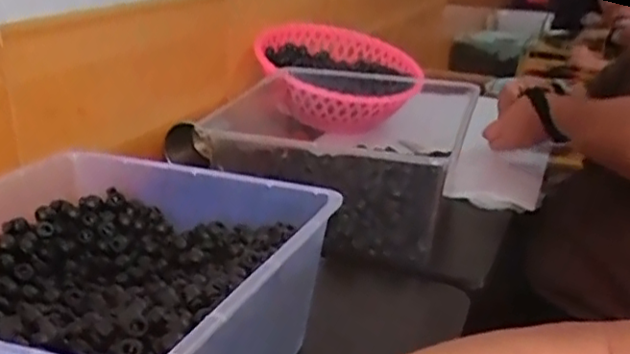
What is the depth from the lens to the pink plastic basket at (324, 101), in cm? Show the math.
Edges: (253, 50), (422, 85)
Actual size across the view ~ 29.6 cm
Apparent size = sqrt((422 - 253)**2 + (85 - 50)**2) = 173 px
Focal length ~ 650 px
Depth = focal length * actual size / apparent size = 650 * 29.6 / 173 = 111.2 cm
